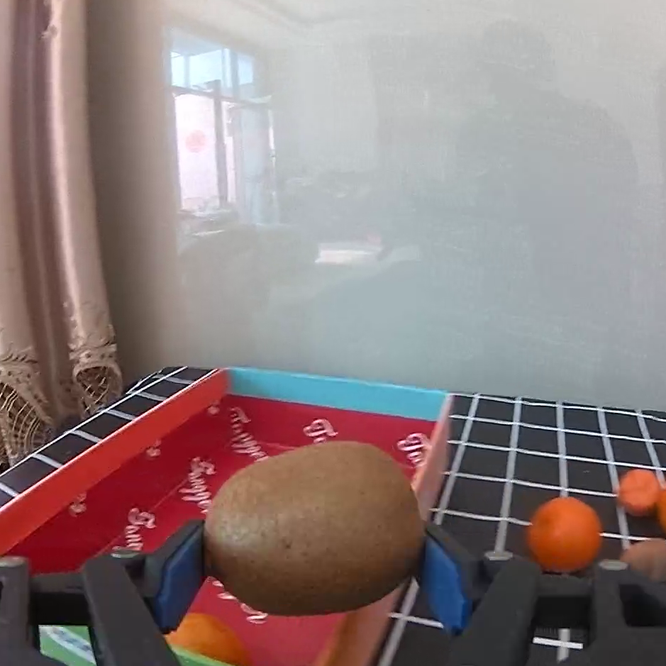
With x counting up from the image's left edge, would assigning the kiwi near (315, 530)'s x to the tangerine near (563, 536) by mistake give an x that is too large or too small? Answer in JSON. Answer: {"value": "too small"}
Facing the camera, which way do I nudge the tangerine near (563, 536) so it gets nearer the kiwi, my right or left? Answer in JSON. Answer: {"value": "right"}
With two side-by-side cameras at this spot, which would have the smaller pixel offset between views: the tangerine near (563, 536) or the kiwi? Answer in JSON. Answer: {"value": "the tangerine"}
Assuming they are the same real size, which would fill less of this camera's frame, the tangerine near (563, 536) or the kiwi? Answer in JSON. Answer: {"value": "the tangerine"}
